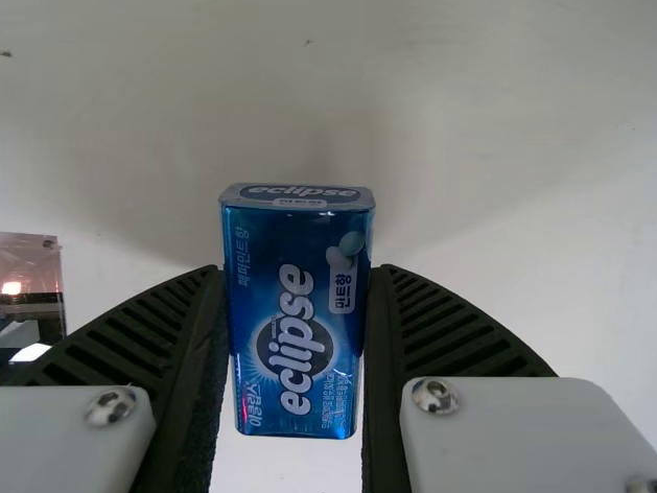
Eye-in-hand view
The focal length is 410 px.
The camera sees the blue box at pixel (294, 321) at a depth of 11cm.
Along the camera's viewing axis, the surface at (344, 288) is 11cm out.
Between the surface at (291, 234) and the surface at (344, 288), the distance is 2cm.
